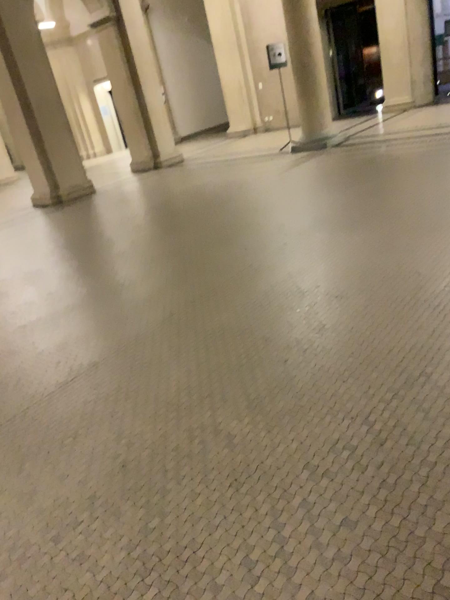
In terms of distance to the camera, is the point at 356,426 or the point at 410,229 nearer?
the point at 356,426

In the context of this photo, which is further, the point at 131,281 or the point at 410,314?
the point at 131,281

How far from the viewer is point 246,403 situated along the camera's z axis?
2.29 m

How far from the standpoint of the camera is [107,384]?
2721 mm

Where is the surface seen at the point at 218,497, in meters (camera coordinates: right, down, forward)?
(-0.02, 0.73, 1.79)

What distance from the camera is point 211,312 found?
10.9 feet

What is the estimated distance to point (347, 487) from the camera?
171 centimetres

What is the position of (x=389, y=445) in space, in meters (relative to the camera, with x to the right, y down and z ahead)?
(0.61, 0.56, 1.84)

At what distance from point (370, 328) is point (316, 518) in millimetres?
1257

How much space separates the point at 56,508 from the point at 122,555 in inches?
16.5

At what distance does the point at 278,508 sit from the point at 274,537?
0.11m

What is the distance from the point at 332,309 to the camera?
2.95 meters

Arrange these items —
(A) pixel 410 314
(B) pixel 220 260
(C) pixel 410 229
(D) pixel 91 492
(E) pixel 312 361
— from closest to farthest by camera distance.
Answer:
(D) pixel 91 492 < (E) pixel 312 361 < (A) pixel 410 314 < (C) pixel 410 229 < (B) pixel 220 260

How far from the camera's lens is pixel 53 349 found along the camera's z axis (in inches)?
131

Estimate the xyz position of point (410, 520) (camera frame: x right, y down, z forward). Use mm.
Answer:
(572, 697, 1537)

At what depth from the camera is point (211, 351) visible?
2.81 m

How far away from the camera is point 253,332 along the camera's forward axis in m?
2.90

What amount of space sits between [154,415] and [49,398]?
0.73 metres

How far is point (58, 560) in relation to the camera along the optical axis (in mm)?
1698

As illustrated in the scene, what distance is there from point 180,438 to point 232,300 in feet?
4.62

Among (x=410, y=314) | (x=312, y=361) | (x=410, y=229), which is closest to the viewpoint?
(x=312, y=361)

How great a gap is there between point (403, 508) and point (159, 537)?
0.80 metres
